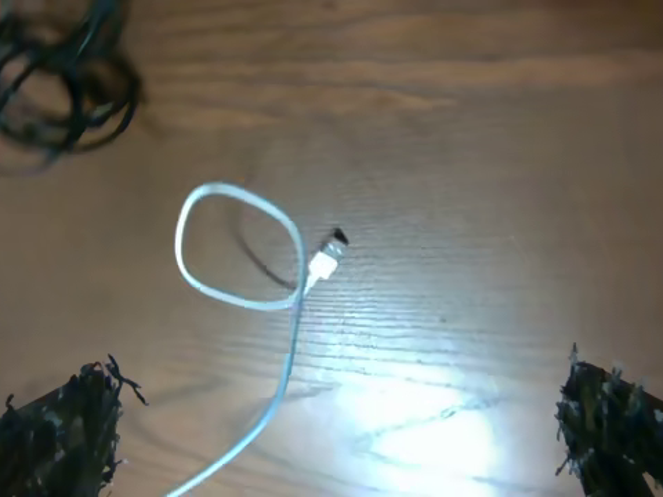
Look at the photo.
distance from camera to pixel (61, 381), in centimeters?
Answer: 37.4cm
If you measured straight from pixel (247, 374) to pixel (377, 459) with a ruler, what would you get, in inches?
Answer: 4.3in
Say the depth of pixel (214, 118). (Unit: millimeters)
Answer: 291mm
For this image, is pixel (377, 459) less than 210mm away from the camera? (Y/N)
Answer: N
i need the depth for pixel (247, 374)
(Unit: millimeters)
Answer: 325mm
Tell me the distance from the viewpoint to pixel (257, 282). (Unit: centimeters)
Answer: 30.8cm
